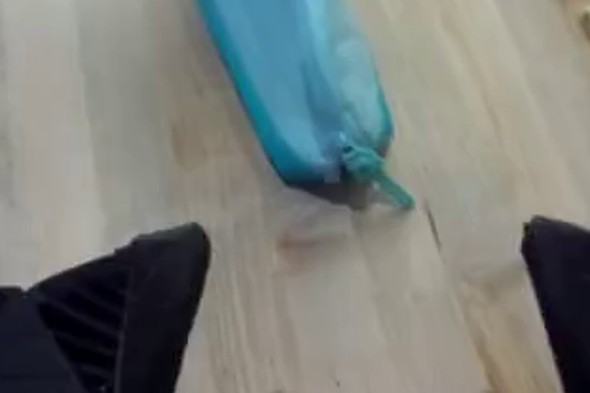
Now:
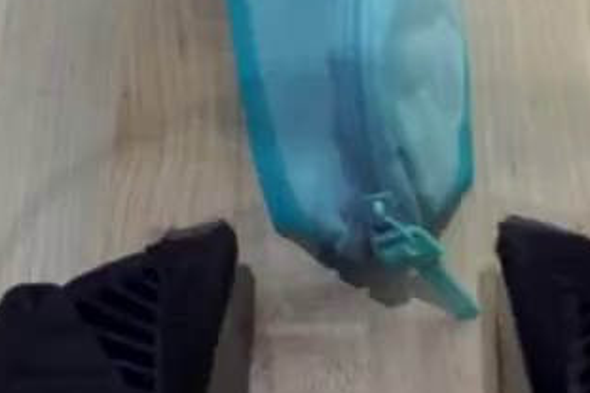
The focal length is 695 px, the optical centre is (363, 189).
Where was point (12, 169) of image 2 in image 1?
[117, 185]
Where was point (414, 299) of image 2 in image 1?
[377, 204]
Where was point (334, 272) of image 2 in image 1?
[325, 200]
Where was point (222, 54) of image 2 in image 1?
[225, 92]
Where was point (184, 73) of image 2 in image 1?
[205, 107]
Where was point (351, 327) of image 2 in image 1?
[343, 227]
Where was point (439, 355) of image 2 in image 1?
[397, 231]
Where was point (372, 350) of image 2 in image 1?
[358, 236]
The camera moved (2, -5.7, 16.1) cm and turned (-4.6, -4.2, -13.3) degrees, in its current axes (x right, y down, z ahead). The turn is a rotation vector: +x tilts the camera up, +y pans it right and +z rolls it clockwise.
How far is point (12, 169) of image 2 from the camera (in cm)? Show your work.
Match in image 1: (117, 185)
Lens distortion: small
Without the rotation = (117, 185) rotated by (4.6, 4.2, 13.3) degrees = (185, 80)
Disparity in x = 185 − 12 = 173 px
Pixels from centre = 185 − 363 = -178 px
Depth = (focal length × move right − pixels from centre × move ahead) ÷ disparity = (695 × 2 − (-178) × 16.1) ÷ 173 = (1390 − (-2865.8)) ÷ 173 = 4255.8 ÷ 173 = 24.6 cm
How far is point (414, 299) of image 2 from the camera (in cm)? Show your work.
Match in image 1: (377, 204)
Lens distortion: small
Without the rotation = (377, 204) rotated by (4.6, 4.2, 13.3) degrees = (430, 157)
Disparity in y = 157 − 299 = -142 px
Pixels from centre = 157 − 189 = -32 px
Depth = (focal length × move down − pixels from centre × move ahead) ÷ disparity = (695 × (-5.7) − (-32) × 16.1) ÷ (-142) = (-3961.5 − (-515.2)) ÷ (-142) = -3446.3 ÷ (-142) = 24.3 cm
